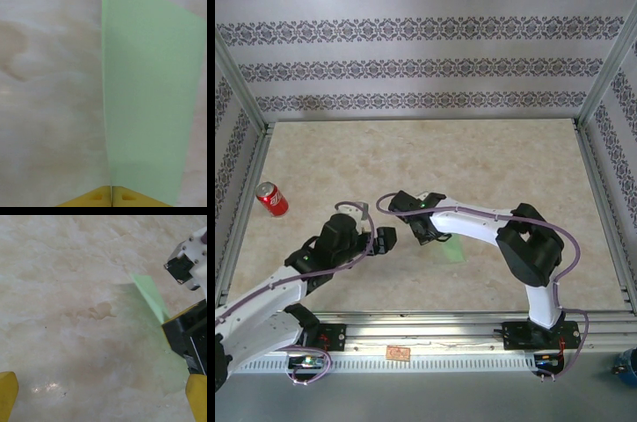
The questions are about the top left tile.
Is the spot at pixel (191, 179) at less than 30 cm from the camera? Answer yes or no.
Yes.

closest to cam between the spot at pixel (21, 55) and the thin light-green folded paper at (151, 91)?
The nearer one is the spot at pixel (21, 55).

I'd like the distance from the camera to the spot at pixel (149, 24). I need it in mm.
Roughly 135 mm from the viewpoint.

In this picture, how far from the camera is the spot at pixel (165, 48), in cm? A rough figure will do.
14 cm, roughly.

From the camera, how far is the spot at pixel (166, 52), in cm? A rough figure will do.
Its depth is about 14 cm.

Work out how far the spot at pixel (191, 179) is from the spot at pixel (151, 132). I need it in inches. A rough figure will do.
Somewhere around 2 in.

